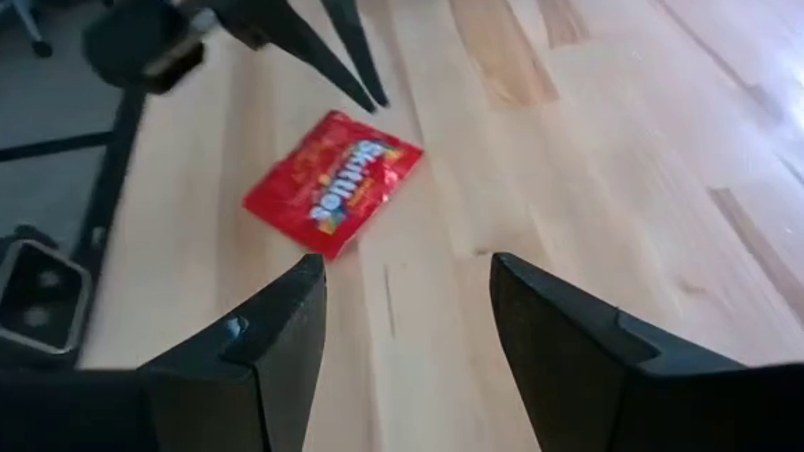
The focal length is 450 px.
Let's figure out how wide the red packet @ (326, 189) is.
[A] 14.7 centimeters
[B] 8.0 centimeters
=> [B]
